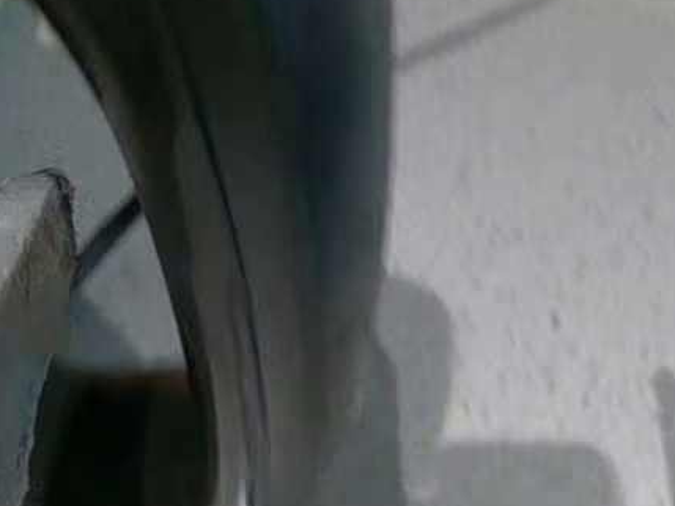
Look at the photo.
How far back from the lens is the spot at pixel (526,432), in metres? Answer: 0.294 metres.
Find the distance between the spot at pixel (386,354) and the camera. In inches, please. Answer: 11.9 inches.
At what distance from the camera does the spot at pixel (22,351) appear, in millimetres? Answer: 106 millimetres.
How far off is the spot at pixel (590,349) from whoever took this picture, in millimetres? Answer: 310 millimetres.
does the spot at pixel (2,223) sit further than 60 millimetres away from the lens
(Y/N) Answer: Y.
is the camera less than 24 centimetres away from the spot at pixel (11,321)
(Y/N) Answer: Y.
